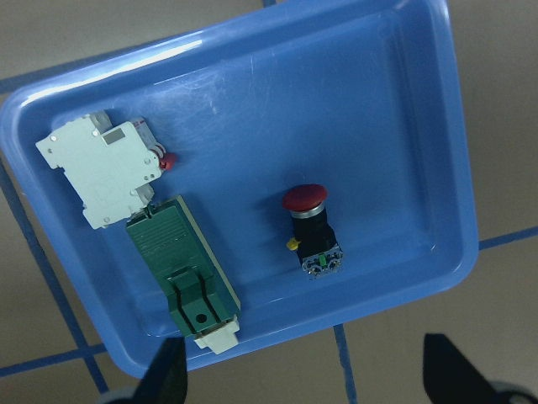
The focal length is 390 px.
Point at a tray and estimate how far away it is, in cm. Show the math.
Location: (353, 93)
Opposite edges: (208, 28), (304, 334)
Apparent size = √((304 - 208)² + (334 - 28)²) = 321 px
True size ≈ 26.2 cm
Distance = focal length × true size / apparent size = 390 × 26.2 / 321 = 31.8 cm
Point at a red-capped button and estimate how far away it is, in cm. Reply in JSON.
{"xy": [311, 230], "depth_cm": 31.6}
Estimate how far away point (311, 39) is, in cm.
30.1
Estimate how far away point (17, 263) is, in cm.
33.4
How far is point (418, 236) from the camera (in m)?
0.363
